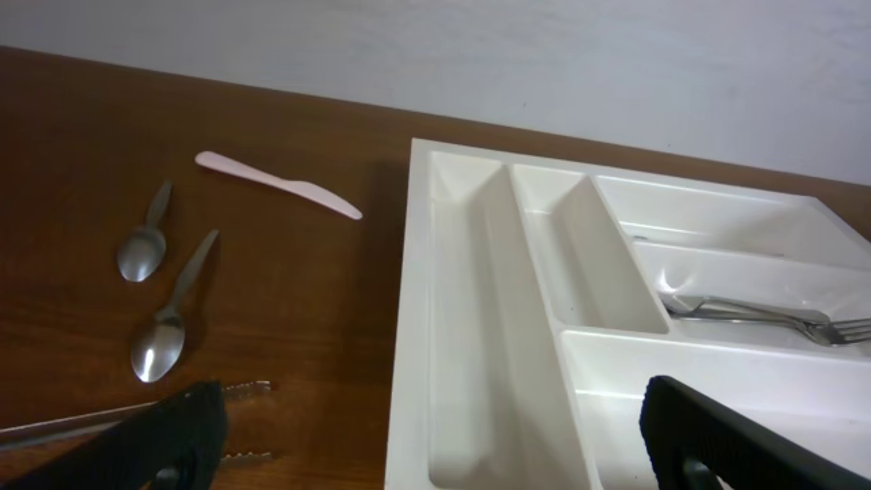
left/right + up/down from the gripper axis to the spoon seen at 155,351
left 6.3 inches; down 3.6 inches

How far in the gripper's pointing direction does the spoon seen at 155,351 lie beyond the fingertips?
around 5.0 inches

